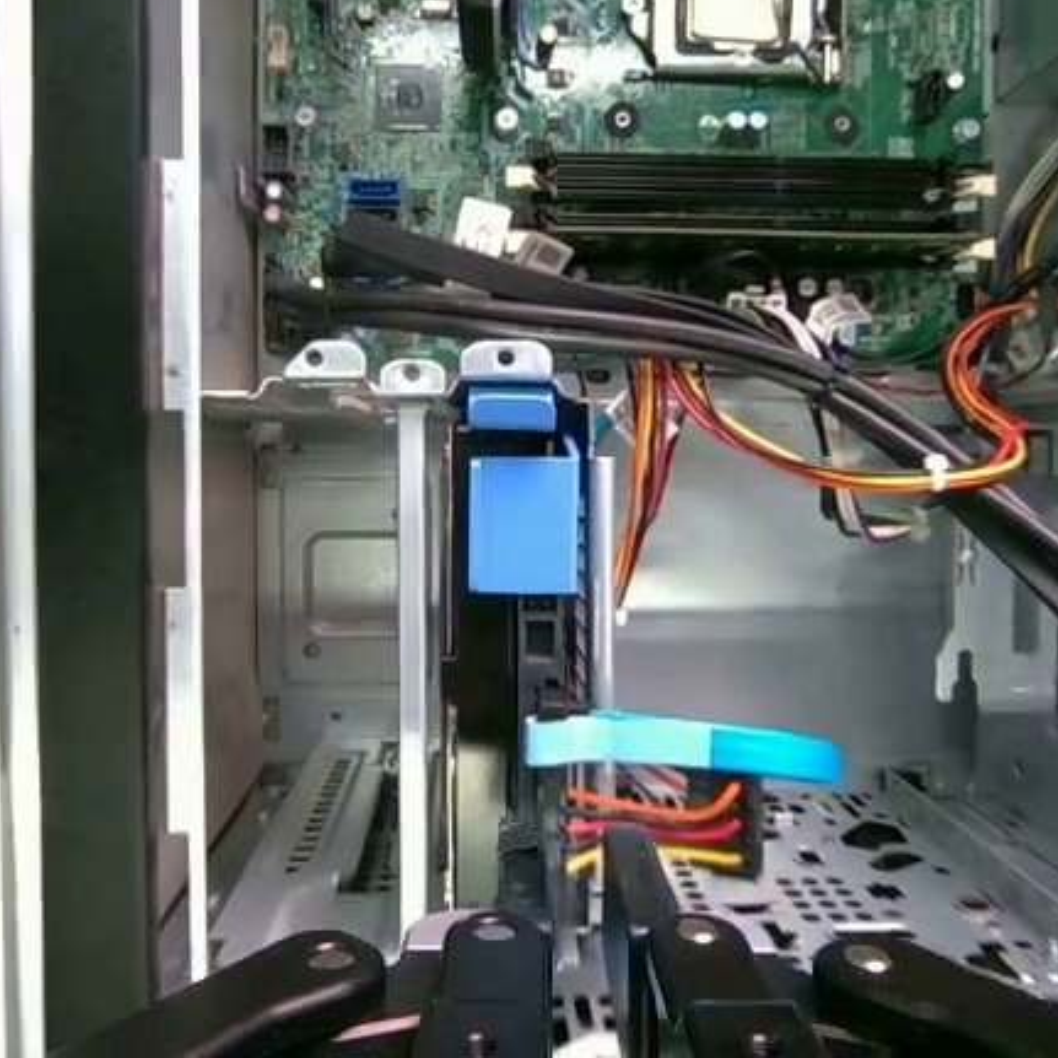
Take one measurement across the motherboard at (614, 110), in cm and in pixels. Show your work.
True span: about 24.4 cm
Endpoints: (259, 100), (983, 121)
Span in pixels = sqrt((983 - 259)^2 + (121 - 100)^2) = 724 px
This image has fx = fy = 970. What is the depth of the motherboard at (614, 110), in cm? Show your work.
Distance = focal length * true span / span in pixels = 970 * 24.4 / 724 = 32.7 cm
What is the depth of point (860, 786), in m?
0.341
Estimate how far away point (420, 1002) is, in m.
0.101
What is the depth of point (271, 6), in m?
0.316
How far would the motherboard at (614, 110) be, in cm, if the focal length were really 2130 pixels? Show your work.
Distance = focal length * true span / span in pixels = 2130 * 24.4 / 724 = 71.8 cm
